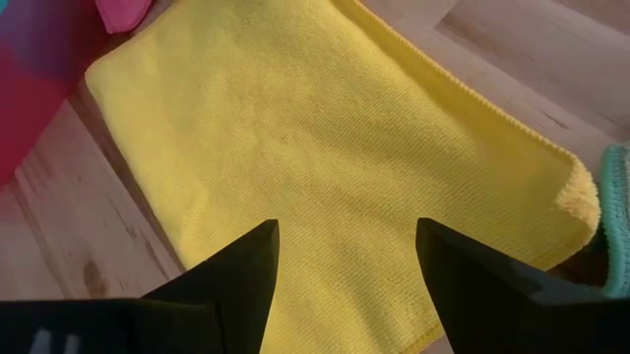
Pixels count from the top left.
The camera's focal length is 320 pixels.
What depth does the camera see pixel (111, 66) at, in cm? About 28.0 cm
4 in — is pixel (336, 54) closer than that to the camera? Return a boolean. False
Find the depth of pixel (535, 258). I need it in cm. About 14.4 cm
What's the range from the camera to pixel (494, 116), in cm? About 16.1 cm
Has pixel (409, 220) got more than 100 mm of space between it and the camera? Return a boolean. True
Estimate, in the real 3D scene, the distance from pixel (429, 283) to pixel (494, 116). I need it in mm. About 107 mm
